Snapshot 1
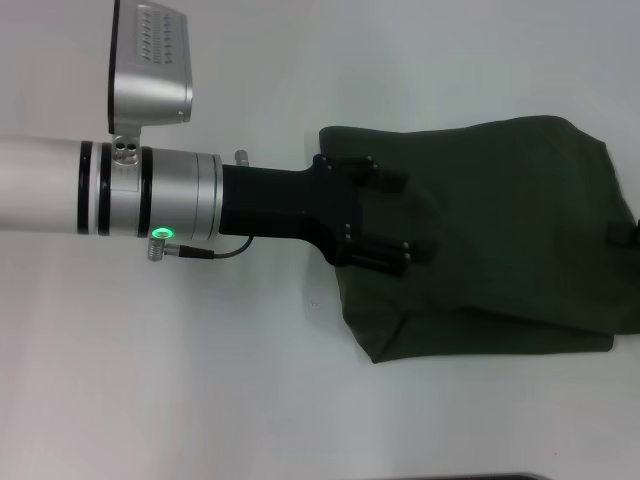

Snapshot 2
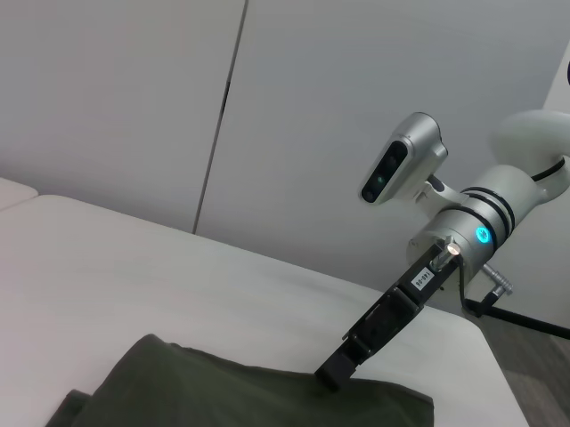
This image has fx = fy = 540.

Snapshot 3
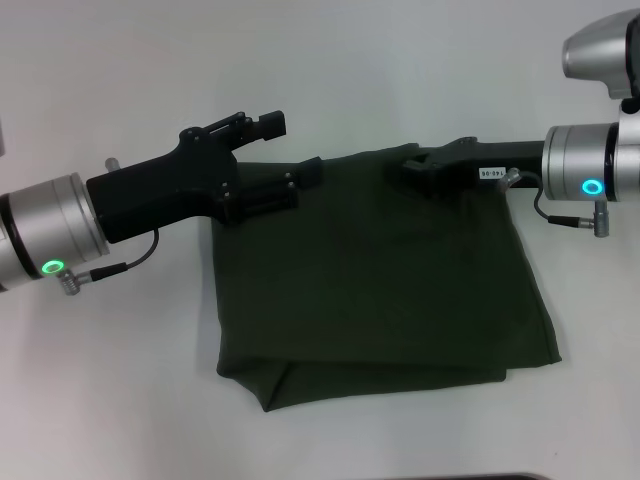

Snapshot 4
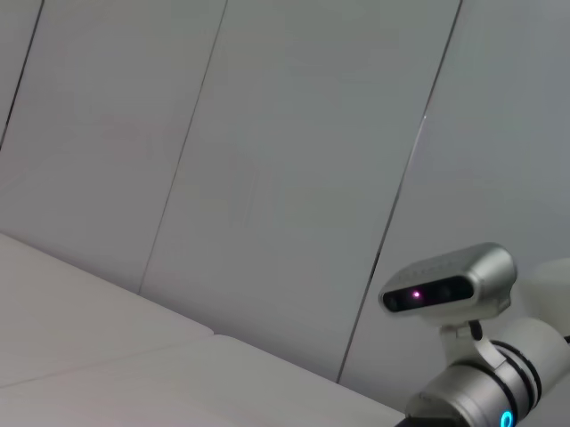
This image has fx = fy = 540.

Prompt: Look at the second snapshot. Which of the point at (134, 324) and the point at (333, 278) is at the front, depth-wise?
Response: The point at (134, 324)

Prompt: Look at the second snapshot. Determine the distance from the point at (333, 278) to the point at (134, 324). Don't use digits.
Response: Thirty centimetres

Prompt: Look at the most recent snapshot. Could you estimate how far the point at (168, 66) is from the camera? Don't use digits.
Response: Ninety-nine centimetres

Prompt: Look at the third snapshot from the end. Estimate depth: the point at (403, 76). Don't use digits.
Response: Sixty-eight centimetres

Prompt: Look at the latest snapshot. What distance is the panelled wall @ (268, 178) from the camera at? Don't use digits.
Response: Ninety-one centimetres

